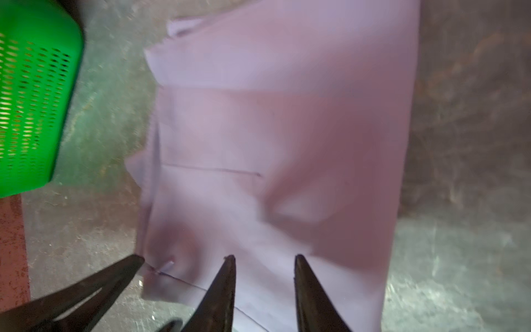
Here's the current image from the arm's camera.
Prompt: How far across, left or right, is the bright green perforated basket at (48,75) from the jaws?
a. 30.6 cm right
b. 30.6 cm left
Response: b

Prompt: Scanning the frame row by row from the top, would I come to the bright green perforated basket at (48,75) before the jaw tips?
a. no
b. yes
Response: b

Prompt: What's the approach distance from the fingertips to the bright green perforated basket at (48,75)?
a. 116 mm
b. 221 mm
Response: b

